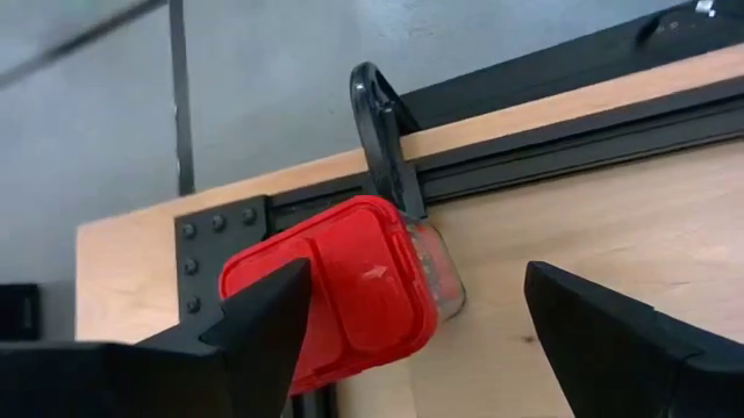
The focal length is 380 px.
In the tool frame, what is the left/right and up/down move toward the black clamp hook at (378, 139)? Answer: The gripper should go 0.009 m left and 0.029 m up.
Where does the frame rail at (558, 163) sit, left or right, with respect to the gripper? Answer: That's right.
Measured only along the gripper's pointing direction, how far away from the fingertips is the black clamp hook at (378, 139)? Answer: Close to 0.067 m.
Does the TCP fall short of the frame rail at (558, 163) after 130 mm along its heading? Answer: nope
